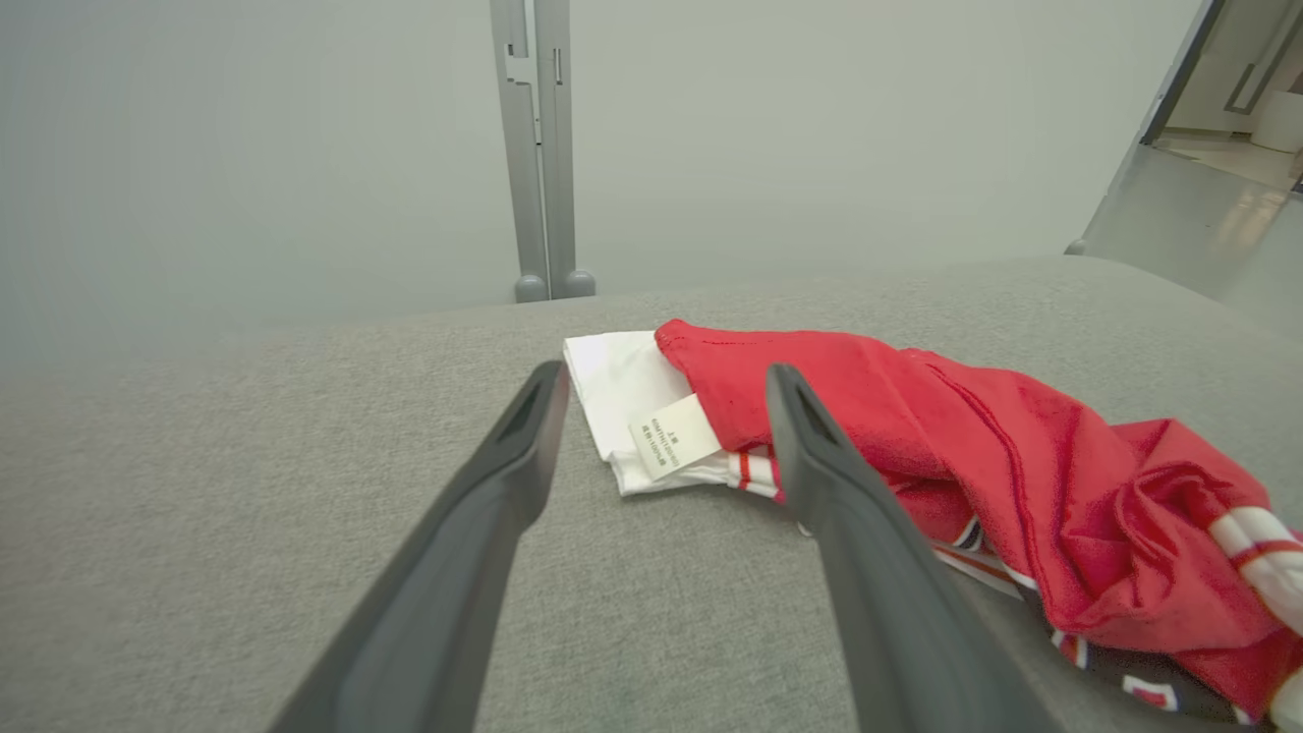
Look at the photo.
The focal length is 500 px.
I need the width of the small white care label seen at (x=674, y=439).
a. 5.6 cm
b. 1.7 cm
c. 3.1 cm
c
Guess how far the grey metal post seen at (x=541, y=154) is from the lens.
a. 57.3 cm
b. 32.4 cm
a
